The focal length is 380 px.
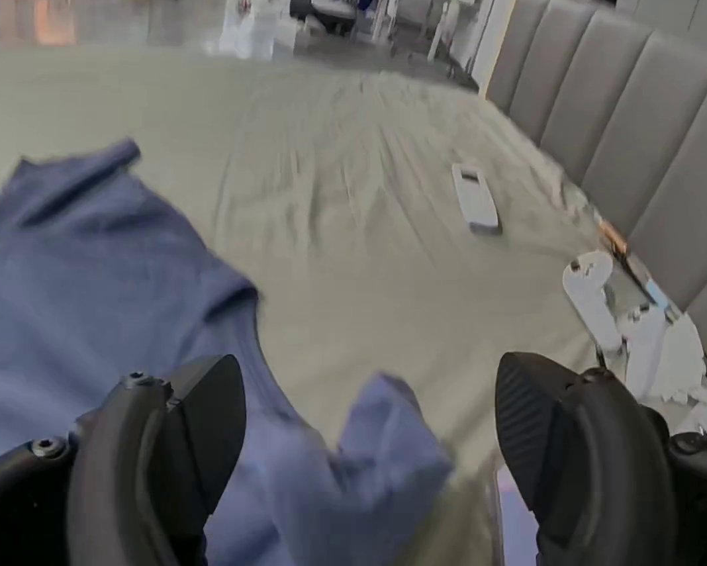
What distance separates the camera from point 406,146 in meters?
0.59

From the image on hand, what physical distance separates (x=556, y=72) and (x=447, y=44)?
3794mm

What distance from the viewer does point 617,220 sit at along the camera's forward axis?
20.73 inches

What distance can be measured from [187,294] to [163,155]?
0.23 m

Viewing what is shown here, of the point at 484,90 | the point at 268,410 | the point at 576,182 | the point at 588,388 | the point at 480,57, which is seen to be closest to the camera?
the point at 588,388

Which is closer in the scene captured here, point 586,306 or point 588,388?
point 588,388

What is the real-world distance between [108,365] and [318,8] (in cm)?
387.6

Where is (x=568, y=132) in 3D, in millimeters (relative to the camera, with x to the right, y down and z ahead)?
(428, -279, 616)

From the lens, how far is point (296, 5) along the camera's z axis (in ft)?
9.89

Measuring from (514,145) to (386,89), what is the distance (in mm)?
326

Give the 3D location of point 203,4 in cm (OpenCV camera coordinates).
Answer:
(-194.3, -329.3, 349.0)

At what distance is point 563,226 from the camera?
0.51 m

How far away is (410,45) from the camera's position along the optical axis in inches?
145.96

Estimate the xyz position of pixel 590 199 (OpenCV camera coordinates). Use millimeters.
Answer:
(432, -133, 583)

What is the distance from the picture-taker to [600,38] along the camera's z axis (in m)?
0.49

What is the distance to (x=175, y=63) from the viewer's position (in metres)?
0.67

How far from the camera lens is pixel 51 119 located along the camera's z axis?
1.404ft

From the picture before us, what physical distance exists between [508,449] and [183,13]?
4590 millimetres

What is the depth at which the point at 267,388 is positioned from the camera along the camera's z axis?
0.886 ft

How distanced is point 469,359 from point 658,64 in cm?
54.4

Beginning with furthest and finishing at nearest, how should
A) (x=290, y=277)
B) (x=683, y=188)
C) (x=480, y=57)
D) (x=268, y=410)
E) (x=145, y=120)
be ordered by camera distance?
(x=480, y=57) → (x=145, y=120) → (x=683, y=188) → (x=290, y=277) → (x=268, y=410)

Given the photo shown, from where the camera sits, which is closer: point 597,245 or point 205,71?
point 597,245

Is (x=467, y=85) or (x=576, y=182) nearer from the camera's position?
(x=576, y=182)
